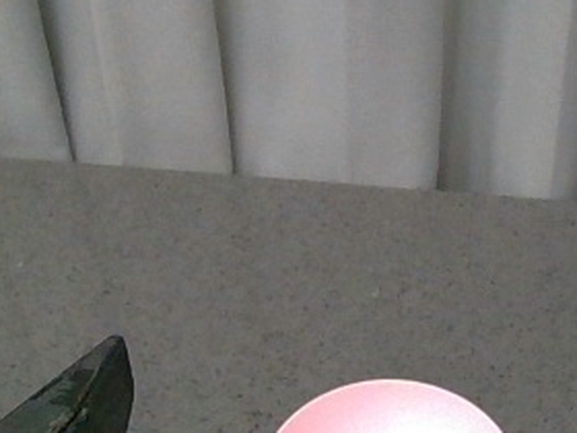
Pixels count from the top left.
Which is closest to the camera between point column 46, row 15 and point column 361, row 357?
=> point column 361, row 357
Roughly how far is point column 46, row 15 from point column 512, row 423 in the actual scene, in mm?
=> 478
Which one is deeper in the image, point column 332, row 196 or point column 485, row 357?
=> point column 332, row 196
Work out how far point column 512, row 423 is from the camera's viewpoint. [mm]
=> 463
point column 31, row 335 further than 1100 mm from cam
=> nope
Distance of point column 211, row 120 from camera < 410 mm?
=> nope
Roughly how far is point column 211, row 120 from point column 485, row 357 in the actual scene, in mm?
=> 305
